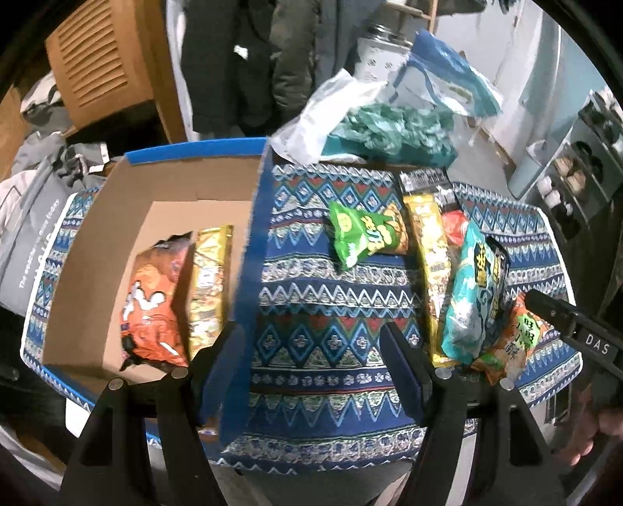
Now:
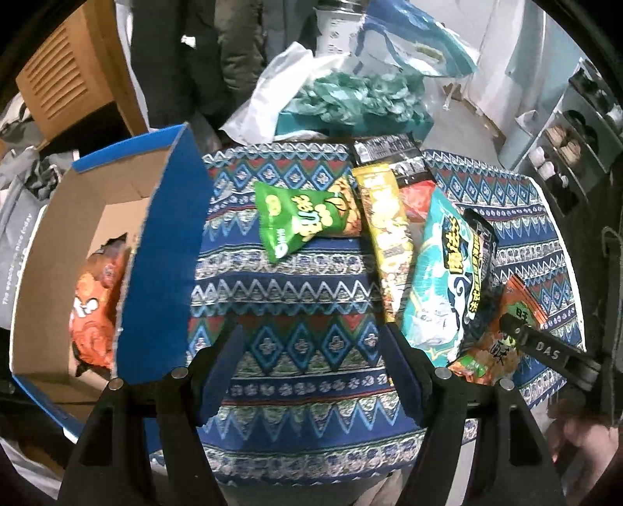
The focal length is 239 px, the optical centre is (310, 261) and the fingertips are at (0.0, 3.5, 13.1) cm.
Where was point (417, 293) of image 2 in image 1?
[456, 300]
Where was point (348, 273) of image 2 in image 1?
[396, 284]
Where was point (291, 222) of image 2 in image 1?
[360, 238]
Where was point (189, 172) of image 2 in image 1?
[265, 183]
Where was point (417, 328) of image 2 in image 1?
[456, 328]
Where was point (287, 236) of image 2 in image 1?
[357, 249]
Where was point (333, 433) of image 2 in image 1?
[384, 417]
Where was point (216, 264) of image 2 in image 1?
[285, 269]
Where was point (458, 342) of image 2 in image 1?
[481, 342]
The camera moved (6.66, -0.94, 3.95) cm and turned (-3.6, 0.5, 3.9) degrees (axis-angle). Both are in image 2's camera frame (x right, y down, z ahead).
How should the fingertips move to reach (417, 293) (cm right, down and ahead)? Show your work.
In image 1: (456, 300)
Lens distortion: too large to triangulate
Estimated depth: about 17.9 cm
Right of the camera: about 8.7 cm
Down from the camera: about 2.6 cm
Offset = (right, down, depth) - fingertips = (8.7, 2.6, 17.9) - (0.0, 3.5, 13.1) = (8.7, -0.9, 4.8) cm
Between the fingers? no
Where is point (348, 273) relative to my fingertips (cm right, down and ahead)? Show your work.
In image 1: (396, 284)
Lens distortion: too large to triangulate
Estimated depth: about 25.0 cm
Right of the camera = (x - centre x) * depth / focal length = (348 - 310) * 25.0 / 239 = 4.0 cm
Down from the camera = (y - centre y) * depth / focal length = (273 - 261) * 25.0 / 239 = 1.3 cm
Offset = (right, down, depth) - fingertips = (4.0, 1.3, 25.0) - (0.0, 3.5, 13.1) = (4.0, -2.2, 11.9) cm
Between the fingers? no
